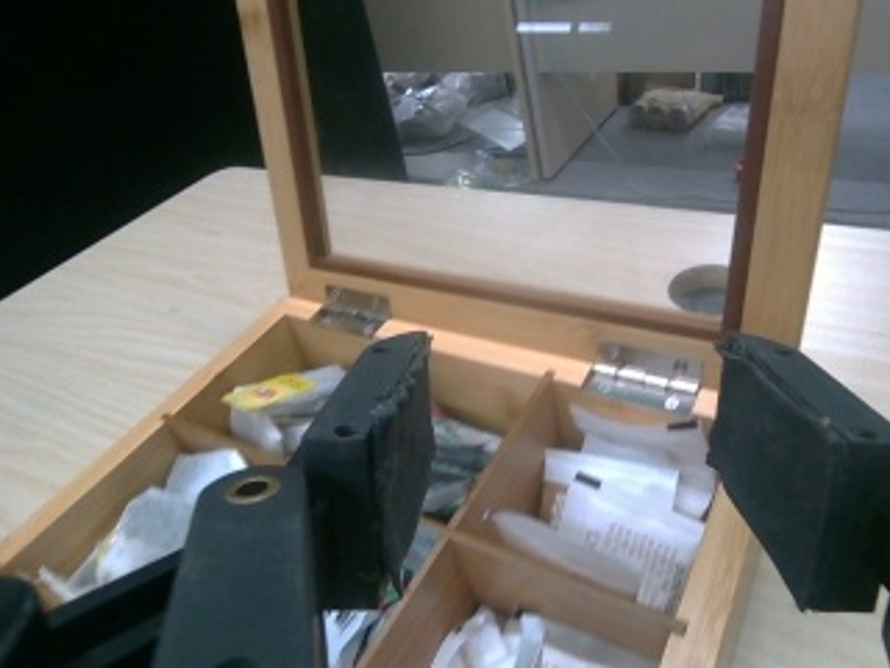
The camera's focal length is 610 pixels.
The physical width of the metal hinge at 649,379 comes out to 1.9 centimeters.
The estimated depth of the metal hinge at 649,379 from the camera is 21.1 centimeters.
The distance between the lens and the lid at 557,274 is 23.0 centimeters.
